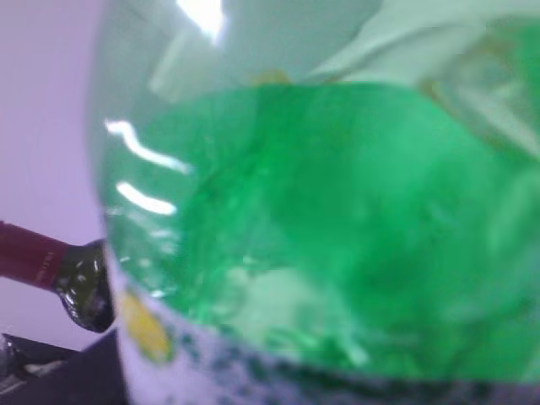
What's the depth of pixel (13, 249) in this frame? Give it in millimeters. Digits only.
239
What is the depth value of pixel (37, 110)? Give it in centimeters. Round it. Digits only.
39
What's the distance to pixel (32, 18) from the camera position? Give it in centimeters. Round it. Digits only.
35
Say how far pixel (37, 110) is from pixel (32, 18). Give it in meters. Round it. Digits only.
0.08
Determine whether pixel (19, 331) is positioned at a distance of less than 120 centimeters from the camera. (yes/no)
yes
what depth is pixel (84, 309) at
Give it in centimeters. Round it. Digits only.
26
